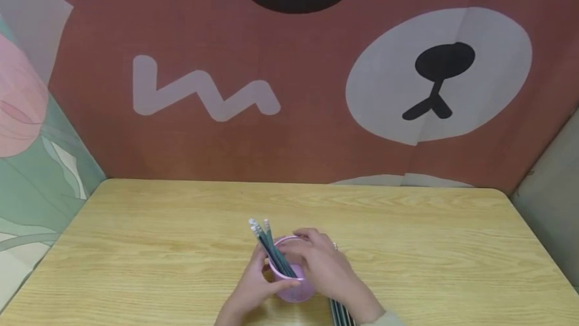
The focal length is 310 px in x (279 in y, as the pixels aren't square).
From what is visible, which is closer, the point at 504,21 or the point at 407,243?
the point at 504,21

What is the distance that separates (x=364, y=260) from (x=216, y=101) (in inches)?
17.80

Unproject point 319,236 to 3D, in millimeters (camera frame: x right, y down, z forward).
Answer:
(48, 129, 482)

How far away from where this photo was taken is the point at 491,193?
74.9 cm

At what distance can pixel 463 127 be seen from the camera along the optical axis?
652 millimetres

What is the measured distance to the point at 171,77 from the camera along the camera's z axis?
59.1 cm

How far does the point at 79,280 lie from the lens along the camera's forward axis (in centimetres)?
55.4

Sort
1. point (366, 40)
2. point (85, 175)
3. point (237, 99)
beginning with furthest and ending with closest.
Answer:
point (85, 175) → point (237, 99) → point (366, 40)

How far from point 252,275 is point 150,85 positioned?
435 mm

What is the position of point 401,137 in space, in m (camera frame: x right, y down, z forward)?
(0.236, -0.059, 0.659)

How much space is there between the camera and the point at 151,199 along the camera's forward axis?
2.382 ft

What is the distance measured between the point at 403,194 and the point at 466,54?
352 mm

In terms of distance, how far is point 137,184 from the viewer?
0.77 metres

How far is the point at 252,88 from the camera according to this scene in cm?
60.0

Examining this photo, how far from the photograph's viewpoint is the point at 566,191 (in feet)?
2.00

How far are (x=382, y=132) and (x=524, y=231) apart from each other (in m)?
0.39

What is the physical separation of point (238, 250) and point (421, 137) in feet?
1.52

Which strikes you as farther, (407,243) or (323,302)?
(407,243)

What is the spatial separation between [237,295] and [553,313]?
0.53 meters

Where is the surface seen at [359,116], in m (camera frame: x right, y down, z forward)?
(0.141, -0.104, 0.635)

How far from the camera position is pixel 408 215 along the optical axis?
691 mm

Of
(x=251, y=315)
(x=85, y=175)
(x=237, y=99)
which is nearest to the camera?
(x=251, y=315)
